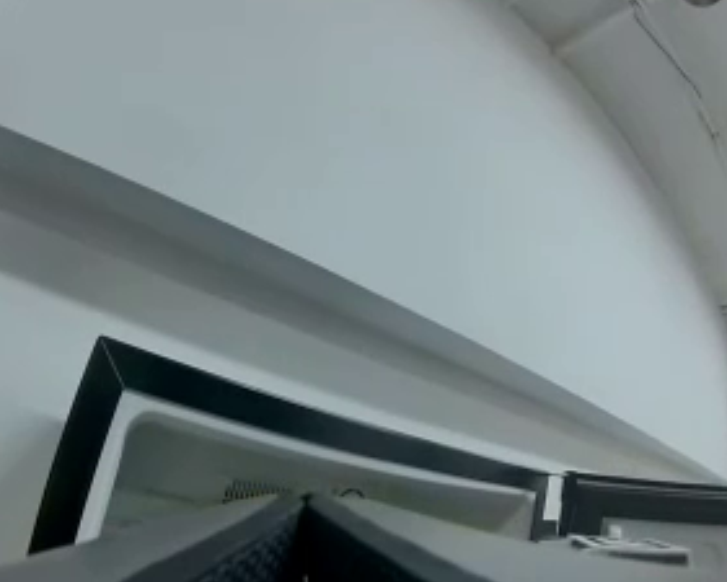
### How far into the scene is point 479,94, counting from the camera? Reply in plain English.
The depth of point 479,94 is 1136 mm.

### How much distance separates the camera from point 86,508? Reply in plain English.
In camera coordinates, point 86,508 has a depth of 143 mm.

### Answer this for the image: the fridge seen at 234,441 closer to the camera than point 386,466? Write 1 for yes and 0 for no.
1

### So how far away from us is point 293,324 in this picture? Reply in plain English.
The z-distance from the camera to point 293,324 is 753 mm.

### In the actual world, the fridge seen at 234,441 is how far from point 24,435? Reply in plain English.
Taking depth into account, the fridge seen at 234,441 and point 24,435 are 478 mm apart.

